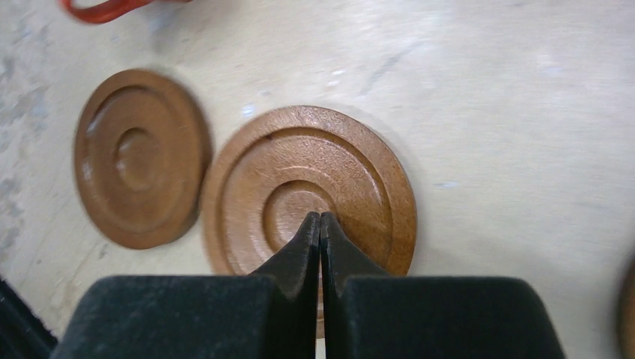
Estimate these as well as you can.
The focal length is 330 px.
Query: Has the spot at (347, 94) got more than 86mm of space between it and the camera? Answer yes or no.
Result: Yes
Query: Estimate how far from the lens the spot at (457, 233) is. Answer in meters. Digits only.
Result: 0.139
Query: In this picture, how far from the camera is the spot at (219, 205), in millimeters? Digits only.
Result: 171
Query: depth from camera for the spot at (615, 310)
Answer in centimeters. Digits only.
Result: 11.9
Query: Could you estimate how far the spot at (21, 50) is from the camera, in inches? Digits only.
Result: 9.9
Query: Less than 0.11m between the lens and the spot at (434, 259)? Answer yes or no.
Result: No
